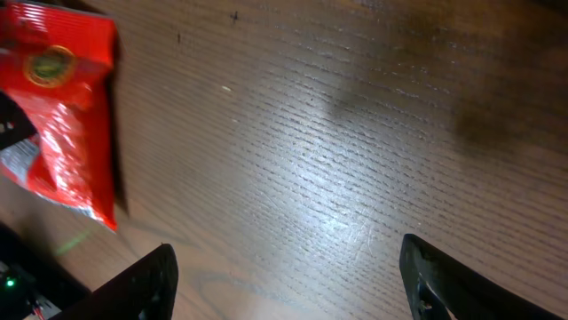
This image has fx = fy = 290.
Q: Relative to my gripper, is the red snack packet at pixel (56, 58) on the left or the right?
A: left
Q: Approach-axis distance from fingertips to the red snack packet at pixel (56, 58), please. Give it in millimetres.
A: 119
